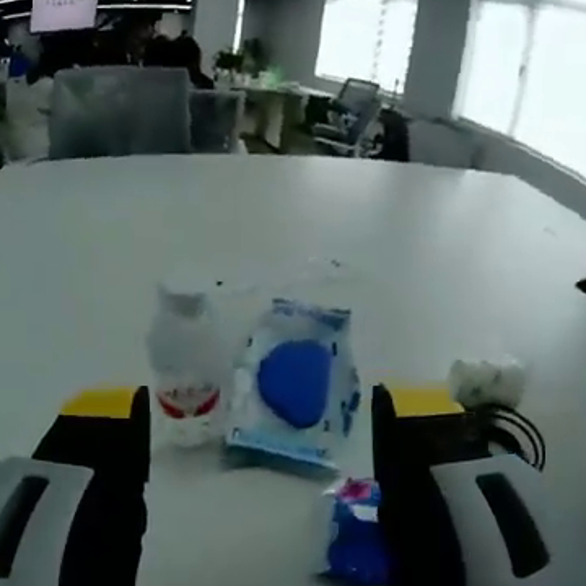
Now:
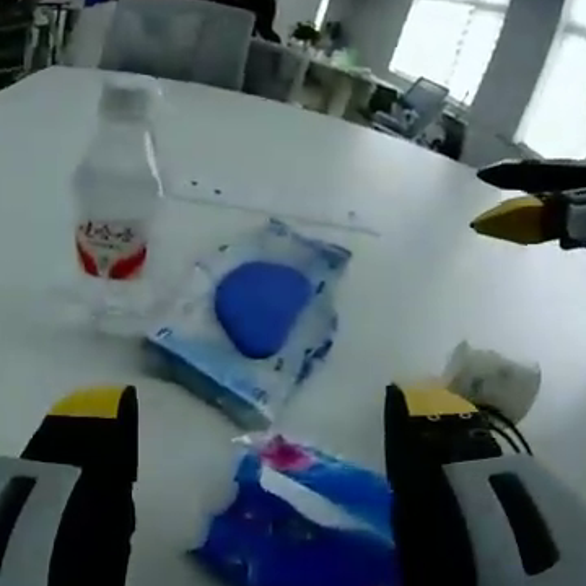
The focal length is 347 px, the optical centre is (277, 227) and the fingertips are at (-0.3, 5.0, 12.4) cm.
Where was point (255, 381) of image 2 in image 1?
[315, 445]
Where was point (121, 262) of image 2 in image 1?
[202, 405]
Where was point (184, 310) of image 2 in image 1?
[241, 407]
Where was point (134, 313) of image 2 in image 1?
[213, 429]
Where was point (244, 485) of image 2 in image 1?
[342, 522]
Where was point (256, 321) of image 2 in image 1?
[298, 397]
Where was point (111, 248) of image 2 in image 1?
[193, 399]
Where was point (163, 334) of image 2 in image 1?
[236, 434]
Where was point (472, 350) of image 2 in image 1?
[467, 365]
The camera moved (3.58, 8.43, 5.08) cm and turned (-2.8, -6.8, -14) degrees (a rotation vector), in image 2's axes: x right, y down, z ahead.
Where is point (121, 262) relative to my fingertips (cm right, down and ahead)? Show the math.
Match in image 1: (202, 405)
Lens distortion: too large to triangulate
Depth ≈ 18.9 cm
Right of the camera ≈ -9.2 cm
Down from the camera ≈ 2.1 cm
From the fingertips = (right, down, depth) − fingertips = (-9.2, 2.1, 18.9) − (-0.3, 5.0, 12.4) = (-8.9, -2.9, 6.5) cm
Between the fingers? no
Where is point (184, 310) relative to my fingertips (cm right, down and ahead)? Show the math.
Match in image 1: (241, 407)
Lens distortion: too large to triangulate
Depth ≈ 27.0 cm
Right of the camera ≈ -7.5 cm
Down from the camera ≈ 6.8 cm
From the fingertips = (right, down, depth) − fingertips = (-7.5, 6.8, 27.0) − (-0.3, 5.0, 12.4) = (-7.2, 1.8, 14.6) cm
Between the fingers? no
